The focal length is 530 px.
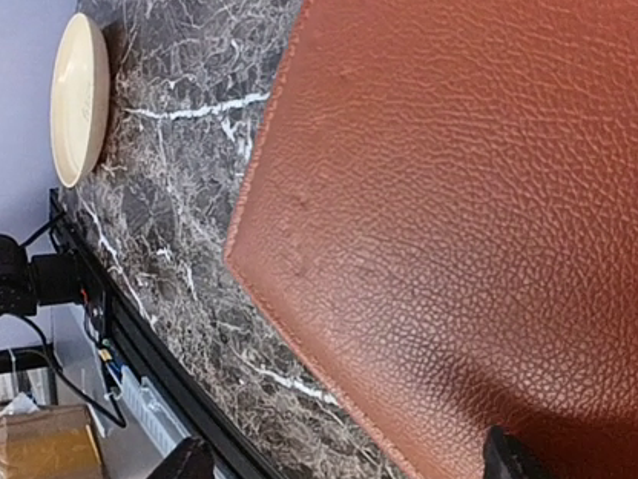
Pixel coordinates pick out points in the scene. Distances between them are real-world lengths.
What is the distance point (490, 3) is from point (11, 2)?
0.748 m

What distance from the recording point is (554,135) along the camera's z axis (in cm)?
8.4

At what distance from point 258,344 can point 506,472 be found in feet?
0.847

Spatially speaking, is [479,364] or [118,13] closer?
[479,364]

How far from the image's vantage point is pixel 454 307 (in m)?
0.103

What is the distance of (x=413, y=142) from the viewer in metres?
0.110

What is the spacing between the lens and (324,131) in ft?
0.437

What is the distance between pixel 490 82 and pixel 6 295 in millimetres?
574

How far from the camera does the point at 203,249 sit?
371mm

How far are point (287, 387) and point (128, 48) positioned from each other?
35.5 centimetres

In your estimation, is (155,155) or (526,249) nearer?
(526,249)

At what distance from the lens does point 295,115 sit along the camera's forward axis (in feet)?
0.467

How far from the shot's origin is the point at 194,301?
1.279ft

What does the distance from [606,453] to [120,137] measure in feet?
1.641

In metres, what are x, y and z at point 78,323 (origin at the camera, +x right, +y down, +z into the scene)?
(-0.322, 0.116, 0.653)

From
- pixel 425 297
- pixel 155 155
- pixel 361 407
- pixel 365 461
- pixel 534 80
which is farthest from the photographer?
pixel 155 155

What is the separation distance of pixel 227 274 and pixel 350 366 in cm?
22.8

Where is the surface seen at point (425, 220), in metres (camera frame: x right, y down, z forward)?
(0.022, -0.004, 0.109)

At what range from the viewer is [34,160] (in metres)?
0.720

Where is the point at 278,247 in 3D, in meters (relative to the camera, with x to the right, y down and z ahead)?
(-0.012, 0.002, 0.154)

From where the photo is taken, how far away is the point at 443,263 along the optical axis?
0.105 m

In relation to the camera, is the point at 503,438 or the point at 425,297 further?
the point at 425,297

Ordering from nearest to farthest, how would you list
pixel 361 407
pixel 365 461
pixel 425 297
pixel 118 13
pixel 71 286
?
pixel 425 297 → pixel 361 407 → pixel 365 461 → pixel 118 13 → pixel 71 286
